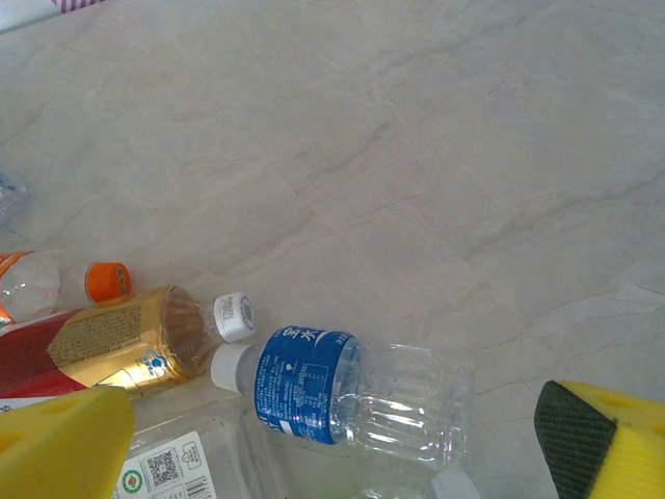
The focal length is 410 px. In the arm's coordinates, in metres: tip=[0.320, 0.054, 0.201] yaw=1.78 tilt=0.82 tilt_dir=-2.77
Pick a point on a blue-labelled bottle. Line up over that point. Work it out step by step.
Blue-labelled bottle: at (324, 389)
Going straight down, the gripper lands at: (374, 400)
Offset right in the picture ~ -0.026 m
Offset up in the picture ~ 0.006 m
Picture right, in the arm's axes = (cos(yaw), sin(yaw)) = (cos(1.78), sin(1.78)) = (-0.208, 0.978)
Picture up, in the arm's axes = (-sin(yaw), cos(yaw)) = (-0.978, -0.208)
Move = offset right * picture right + offset up * picture up = -0.026 * (-0.208, 0.978) + 0.006 * (-0.978, -0.208) = (0.000, -0.027) m
Target = tip + move = (0.320, 0.054) + (0.000, -0.027) = (0.320, 0.027) m
Length of the move = sqrt(0.000**2 + (-0.027)**2) = 0.027 m
Already lined up (within 0.02 m)? 0.027 >= 0.02, so no
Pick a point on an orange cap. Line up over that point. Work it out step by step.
Orange cap: at (107, 278)
Going straight down, the gripper lands at: (374, 400)
Offset right in the picture ~ -0.197 m
Offset up in the picture ~ 0.085 m
Picture right, in the arm's axes = (cos(yaw), sin(yaw)) = (cos(1.78), sin(1.78)) = (-0.208, 0.978)
Picture up, in the arm's axes = (-sin(yaw), cos(yaw)) = (-0.978, -0.208)
Move = offset right * picture right + offset up * picture up = -0.197 * (-0.208, 0.978) + 0.085 * (-0.978, -0.208) = (-0.042, -0.210) m
Target = tip + move = (0.320, 0.054) + (-0.042, -0.210) = (0.278, -0.156) m
Length of the move = sqrt((-0.042)**2 + (-0.210)**2) = 0.214 m
Already lined up (within 0.02 m)? 0.214 >= 0.02, so no
